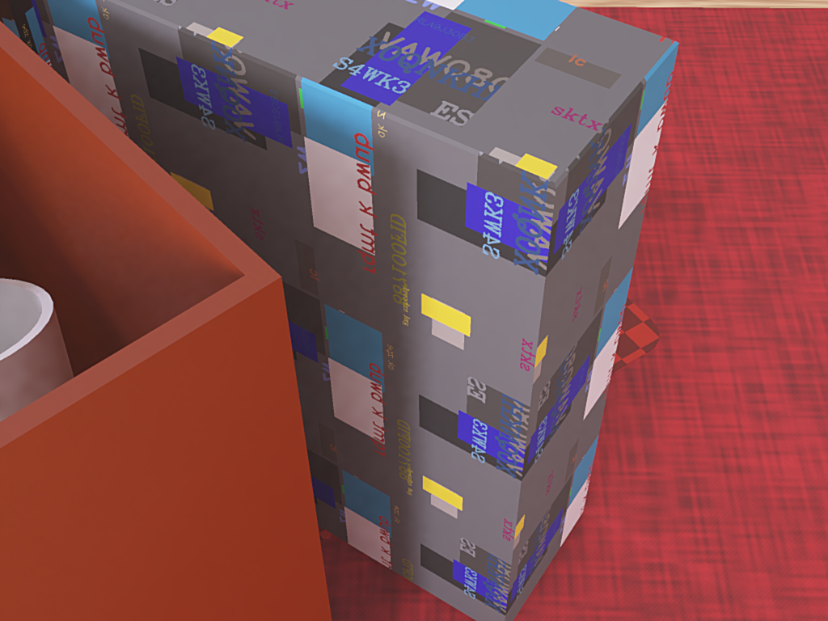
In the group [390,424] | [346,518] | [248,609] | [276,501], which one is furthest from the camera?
[346,518]

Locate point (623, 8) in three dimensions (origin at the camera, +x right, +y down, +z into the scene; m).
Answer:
(0.125, -0.181, 0.660)

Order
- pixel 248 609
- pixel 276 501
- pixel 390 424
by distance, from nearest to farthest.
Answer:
pixel 276 501, pixel 248 609, pixel 390 424

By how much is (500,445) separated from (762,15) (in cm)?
44.0

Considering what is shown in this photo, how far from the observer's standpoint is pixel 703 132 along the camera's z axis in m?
0.58

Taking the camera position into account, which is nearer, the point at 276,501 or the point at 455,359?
the point at 276,501

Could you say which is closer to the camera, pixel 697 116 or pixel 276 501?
pixel 276 501

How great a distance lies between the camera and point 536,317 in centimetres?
26.6

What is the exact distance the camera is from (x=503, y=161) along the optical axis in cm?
23.9

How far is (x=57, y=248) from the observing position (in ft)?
1.10

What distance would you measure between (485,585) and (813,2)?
180.7cm

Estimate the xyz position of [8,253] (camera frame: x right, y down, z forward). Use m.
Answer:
(-0.147, -0.021, 0.401)

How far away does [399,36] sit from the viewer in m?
0.27

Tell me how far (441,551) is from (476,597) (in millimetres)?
23

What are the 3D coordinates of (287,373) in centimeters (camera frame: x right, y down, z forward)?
(-2.7, 1.4, 23.8)

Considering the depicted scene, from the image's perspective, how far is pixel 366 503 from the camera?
391mm

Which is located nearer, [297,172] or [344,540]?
[297,172]

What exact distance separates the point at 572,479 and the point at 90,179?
202 millimetres

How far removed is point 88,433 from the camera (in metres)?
0.20

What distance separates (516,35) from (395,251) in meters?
0.06

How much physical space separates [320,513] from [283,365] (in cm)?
19.6

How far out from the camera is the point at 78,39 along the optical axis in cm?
30.1

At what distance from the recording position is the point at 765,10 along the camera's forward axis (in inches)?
25.86
